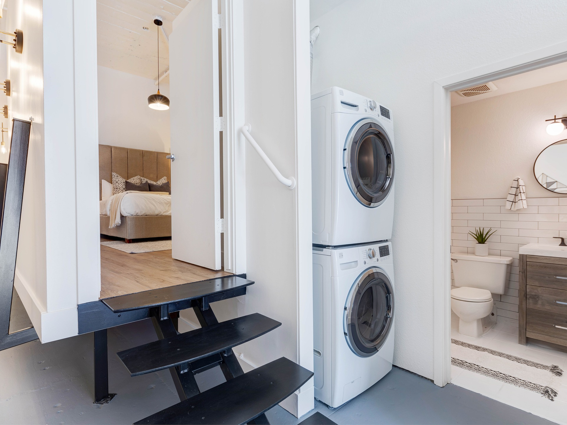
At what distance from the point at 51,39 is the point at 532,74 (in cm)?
345

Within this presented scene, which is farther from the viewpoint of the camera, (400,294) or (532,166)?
(532,166)

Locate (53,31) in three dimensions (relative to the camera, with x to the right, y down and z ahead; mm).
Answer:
(-983, -774, 1320)

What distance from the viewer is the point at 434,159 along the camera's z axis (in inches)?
76.4

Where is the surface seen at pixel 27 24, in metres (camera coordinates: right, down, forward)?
(-1.45, -1.07, 1.75)

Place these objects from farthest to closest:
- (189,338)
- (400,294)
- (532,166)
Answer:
(532,166) → (400,294) → (189,338)

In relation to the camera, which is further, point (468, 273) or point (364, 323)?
point (468, 273)

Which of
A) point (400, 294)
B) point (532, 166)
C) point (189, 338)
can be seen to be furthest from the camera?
point (532, 166)

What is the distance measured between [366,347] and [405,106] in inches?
62.4

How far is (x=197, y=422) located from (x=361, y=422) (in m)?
0.90

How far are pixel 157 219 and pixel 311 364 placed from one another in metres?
3.00

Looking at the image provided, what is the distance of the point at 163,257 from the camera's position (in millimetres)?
2656

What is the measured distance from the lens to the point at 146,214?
3829 mm

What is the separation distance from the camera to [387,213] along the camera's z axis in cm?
200

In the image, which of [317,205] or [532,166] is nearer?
[317,205]

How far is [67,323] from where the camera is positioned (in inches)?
53.3

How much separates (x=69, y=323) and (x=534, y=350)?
3217 mm

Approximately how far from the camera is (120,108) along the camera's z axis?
5.36m

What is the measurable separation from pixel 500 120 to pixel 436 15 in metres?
1.75

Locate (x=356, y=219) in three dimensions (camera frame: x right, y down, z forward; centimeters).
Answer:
(42, 4, 176)

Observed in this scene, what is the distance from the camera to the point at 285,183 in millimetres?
1524

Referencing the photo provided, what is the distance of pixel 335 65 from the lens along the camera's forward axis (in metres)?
2.52

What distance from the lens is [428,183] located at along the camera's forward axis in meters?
1.98
